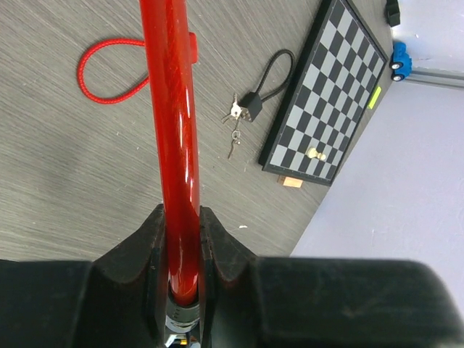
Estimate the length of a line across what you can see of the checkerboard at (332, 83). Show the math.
Real size ≈ 30.8 cm
Opposite edges: (295, 176), (359, 18)
Apparent size = √((359 - 295)² + (176 - 18)²) = 170 px
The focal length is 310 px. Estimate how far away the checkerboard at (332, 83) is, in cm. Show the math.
Depth = focal length · real size / apparent size = 310 · 30.8 / 170 = 56.2 cm
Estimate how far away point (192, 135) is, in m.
0.11
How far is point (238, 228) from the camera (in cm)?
59.9
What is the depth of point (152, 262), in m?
0.08
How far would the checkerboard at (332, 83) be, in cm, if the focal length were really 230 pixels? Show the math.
Depth = focal length · real size / apparent size = 230 · 30.8 / 170 = 41.7 cm
